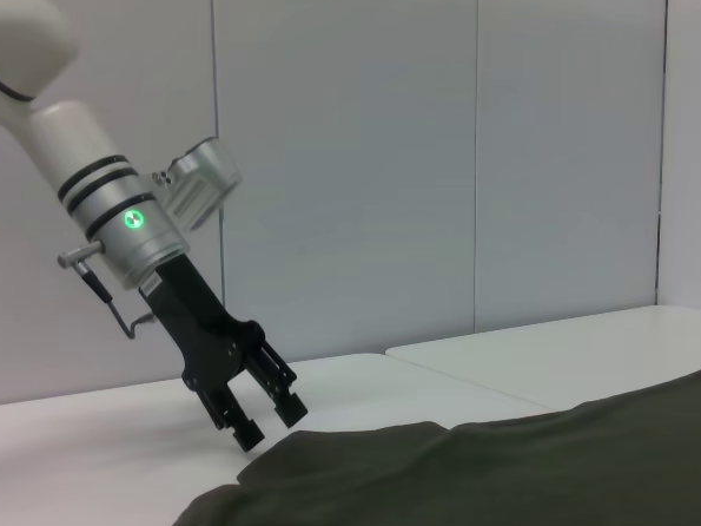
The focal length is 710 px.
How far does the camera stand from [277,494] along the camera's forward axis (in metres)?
0.474

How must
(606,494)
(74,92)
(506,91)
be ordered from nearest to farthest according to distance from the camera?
(606,494) → (74,92) → (506,91)

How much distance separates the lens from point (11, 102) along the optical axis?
52.6cm

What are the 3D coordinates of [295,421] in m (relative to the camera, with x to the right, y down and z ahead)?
(-0.045, 0.128, 0.580)

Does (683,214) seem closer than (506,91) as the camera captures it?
No

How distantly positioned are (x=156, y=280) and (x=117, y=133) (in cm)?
30.1

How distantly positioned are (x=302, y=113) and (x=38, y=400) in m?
0.441

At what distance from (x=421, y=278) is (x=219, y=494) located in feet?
1.907

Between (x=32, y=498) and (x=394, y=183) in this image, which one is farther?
(x=394, y=183)

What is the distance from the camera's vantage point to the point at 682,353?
35.53 inches

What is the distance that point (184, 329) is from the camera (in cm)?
55.2

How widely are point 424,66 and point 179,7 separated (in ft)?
1.112

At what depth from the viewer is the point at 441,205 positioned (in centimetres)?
101.7

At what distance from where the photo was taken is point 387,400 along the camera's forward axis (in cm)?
72.6

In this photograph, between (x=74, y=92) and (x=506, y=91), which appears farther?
(x=506, y=91)

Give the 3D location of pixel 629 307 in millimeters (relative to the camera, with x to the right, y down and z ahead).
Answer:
(485, 77, 1236)

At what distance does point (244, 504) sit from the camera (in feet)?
1.513

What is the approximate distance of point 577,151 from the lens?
1.140 m

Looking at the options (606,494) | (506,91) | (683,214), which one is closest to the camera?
(606,494)

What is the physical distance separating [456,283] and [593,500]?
591mm

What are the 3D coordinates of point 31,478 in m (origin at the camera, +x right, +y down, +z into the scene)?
(-0.239, 0.161, 0.547)

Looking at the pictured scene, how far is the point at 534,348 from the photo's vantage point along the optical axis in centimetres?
95.3

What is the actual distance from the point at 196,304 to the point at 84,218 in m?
0.103
